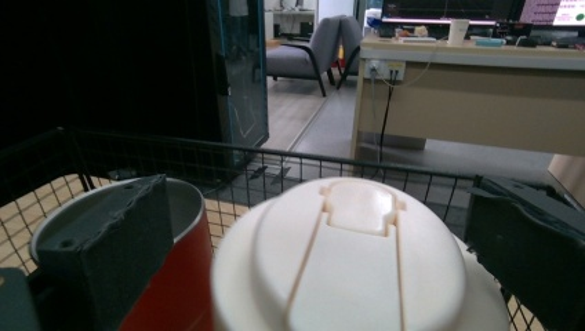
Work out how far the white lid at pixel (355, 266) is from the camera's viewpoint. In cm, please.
about 7.7 cm

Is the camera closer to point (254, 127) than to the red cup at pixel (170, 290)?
no

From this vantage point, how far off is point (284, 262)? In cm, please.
about 7.8 cm

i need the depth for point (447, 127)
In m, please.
about 1.353 m

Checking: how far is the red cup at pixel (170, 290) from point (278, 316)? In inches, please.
about 4.1 in

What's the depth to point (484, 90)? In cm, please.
about 124.1 cm

